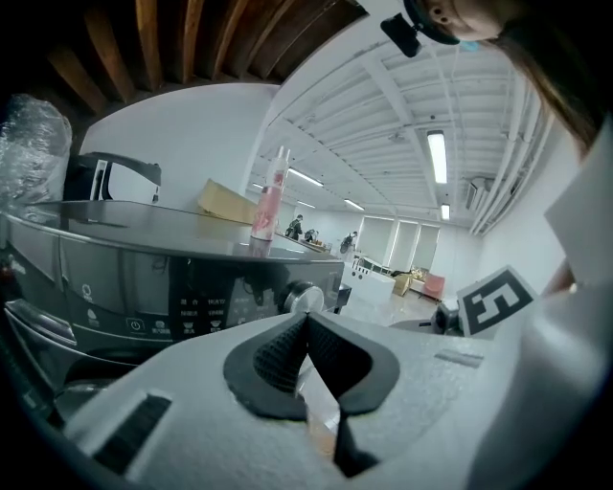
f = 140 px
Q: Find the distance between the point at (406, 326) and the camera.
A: 0.14 m
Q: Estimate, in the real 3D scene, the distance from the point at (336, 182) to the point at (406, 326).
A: 4.56 m
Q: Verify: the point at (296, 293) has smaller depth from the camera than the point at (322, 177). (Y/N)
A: Y
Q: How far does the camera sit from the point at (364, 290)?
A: 3.08 m
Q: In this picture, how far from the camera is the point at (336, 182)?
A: 4.20 m
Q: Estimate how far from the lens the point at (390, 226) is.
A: 4.91 m
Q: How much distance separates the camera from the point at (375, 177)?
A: 3.22 m
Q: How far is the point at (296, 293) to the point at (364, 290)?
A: 3.36 m
